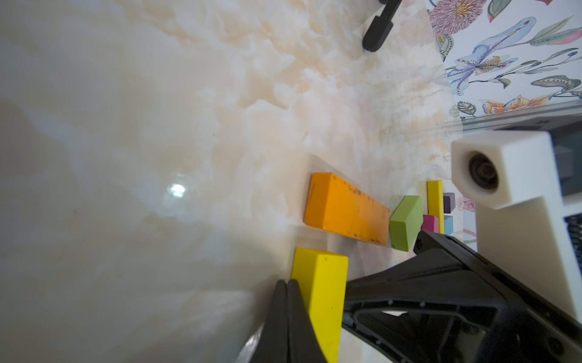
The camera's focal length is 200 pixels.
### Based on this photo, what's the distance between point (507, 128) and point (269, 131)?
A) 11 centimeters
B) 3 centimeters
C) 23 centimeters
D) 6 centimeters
A

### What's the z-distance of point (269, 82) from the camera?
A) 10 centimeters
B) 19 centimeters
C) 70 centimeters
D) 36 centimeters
A

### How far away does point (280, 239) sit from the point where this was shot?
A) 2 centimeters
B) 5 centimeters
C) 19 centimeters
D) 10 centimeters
D

